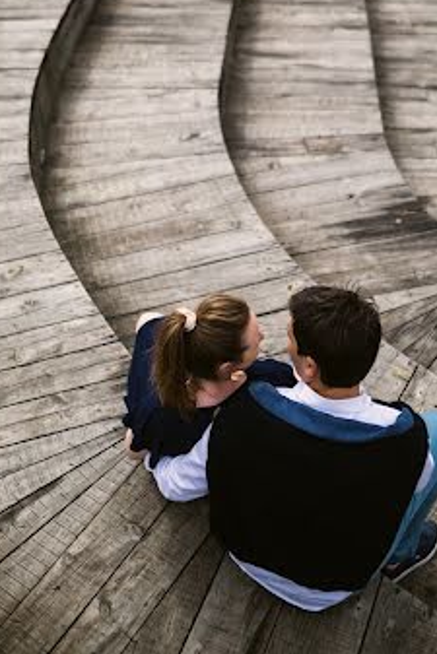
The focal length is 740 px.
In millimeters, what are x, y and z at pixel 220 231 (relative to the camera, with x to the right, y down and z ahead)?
(9, -413, 3143)

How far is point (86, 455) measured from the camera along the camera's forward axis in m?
2.29

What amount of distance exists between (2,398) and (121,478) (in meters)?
0.49

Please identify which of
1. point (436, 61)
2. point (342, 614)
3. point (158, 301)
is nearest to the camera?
point (342, 614)

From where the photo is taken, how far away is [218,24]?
4396 mm

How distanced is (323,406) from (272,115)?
2774 millimetres

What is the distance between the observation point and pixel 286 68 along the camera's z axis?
4.49 meters

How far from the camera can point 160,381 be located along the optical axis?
1925mm

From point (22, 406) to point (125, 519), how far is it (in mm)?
519

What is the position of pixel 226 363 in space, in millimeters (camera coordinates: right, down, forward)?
(20, 89, 1869)

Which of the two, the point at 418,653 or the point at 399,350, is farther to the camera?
the point at 399,350

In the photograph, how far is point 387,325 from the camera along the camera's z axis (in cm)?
306

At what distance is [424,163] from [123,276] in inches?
88.0

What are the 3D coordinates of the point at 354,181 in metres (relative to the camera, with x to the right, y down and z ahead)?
(0.70, -0.75, 3.70)

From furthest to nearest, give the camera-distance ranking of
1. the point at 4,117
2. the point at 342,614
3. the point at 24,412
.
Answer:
the point at 4,117
the point at 24,412
the point at 342,614

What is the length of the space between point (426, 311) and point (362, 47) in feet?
7.50

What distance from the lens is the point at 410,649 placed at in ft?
6.46

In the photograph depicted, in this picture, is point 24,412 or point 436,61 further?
point 436,61

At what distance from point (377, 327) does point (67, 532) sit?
41.5 inches

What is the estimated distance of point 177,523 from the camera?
2169 millimetres

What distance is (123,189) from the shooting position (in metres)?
3.37

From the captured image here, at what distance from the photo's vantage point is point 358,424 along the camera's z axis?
1737mm

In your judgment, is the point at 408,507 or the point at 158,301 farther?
the point at 158,301
